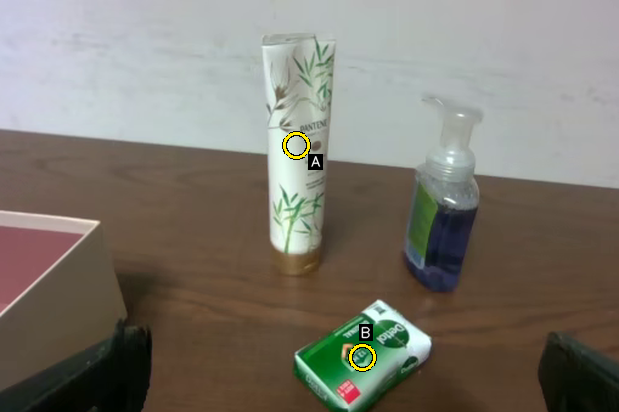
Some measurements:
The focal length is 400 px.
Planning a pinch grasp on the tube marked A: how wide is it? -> 5.1 cm
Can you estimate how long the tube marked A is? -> Roughly 21.0 cm.
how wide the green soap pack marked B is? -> About 5.3 cm.
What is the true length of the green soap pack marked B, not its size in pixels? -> It's about 8.5 cm long.
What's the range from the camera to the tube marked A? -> Close to 31.3 cm.
